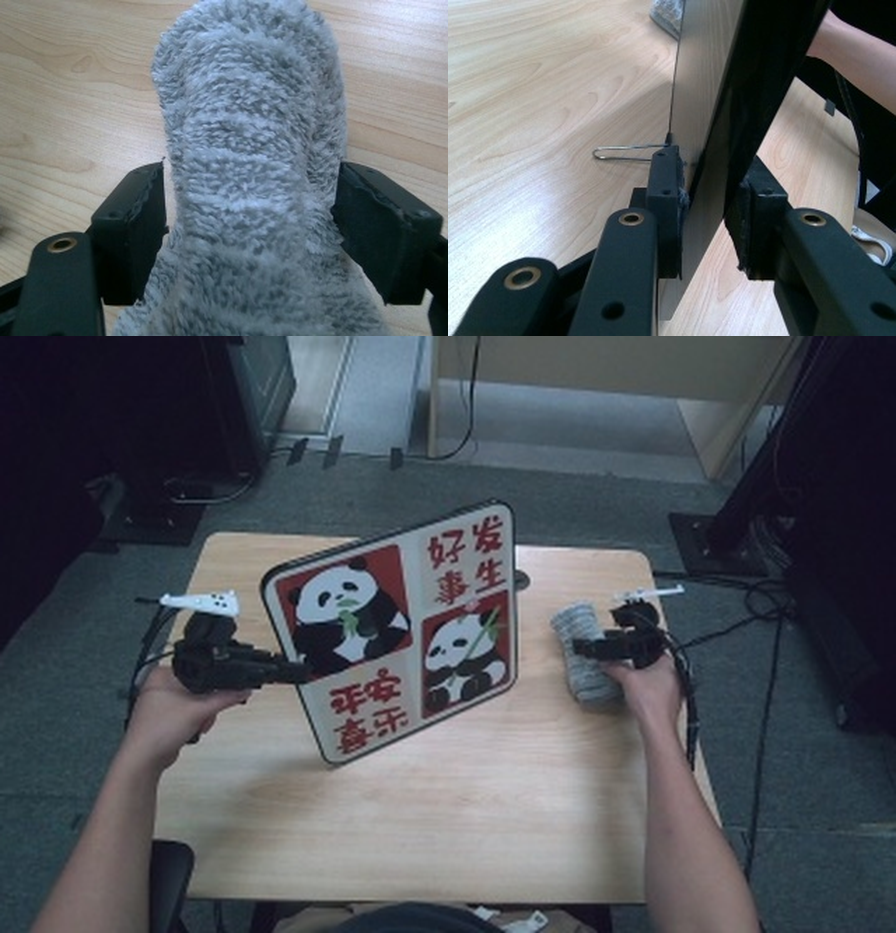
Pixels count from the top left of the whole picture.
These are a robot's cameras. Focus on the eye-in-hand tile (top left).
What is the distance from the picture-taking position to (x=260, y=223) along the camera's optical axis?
6.5 centimetres

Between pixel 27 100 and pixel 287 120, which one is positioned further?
pixel 27 100

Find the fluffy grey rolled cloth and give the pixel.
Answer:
[252,174]

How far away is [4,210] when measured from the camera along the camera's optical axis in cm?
16.5

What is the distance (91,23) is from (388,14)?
0.615 feet

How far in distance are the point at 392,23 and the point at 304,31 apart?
0.130 m

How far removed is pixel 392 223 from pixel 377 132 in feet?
0.288

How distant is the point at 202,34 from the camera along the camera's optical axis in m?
0.074

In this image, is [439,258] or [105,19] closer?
[439,258]

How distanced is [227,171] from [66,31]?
0.652ft

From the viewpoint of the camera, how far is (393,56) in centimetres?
15.9

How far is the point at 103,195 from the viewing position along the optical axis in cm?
15.8

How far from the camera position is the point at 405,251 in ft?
0.221

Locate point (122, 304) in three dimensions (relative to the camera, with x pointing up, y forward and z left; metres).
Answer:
(-0.032, 0.072, 0.024)

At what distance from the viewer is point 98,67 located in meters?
0.191

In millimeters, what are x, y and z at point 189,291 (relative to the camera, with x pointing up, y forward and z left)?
(-28, 69, 8)

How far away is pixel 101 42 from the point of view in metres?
0.199
